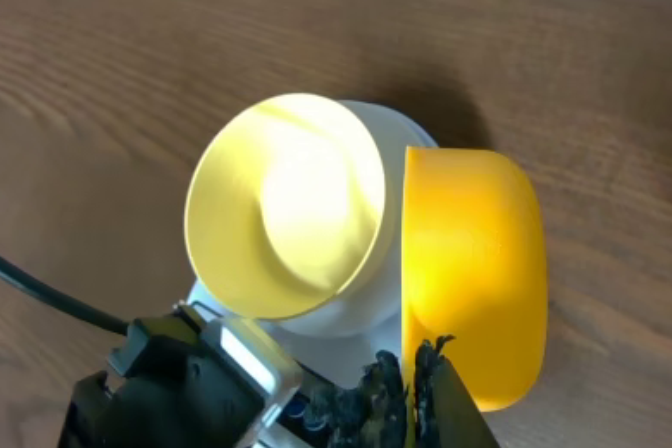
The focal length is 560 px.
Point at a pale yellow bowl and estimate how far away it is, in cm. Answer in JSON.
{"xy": [288, 185], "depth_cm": 33.5}
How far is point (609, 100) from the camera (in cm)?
32.5
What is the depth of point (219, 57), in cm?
44.1
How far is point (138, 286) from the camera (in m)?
0.415
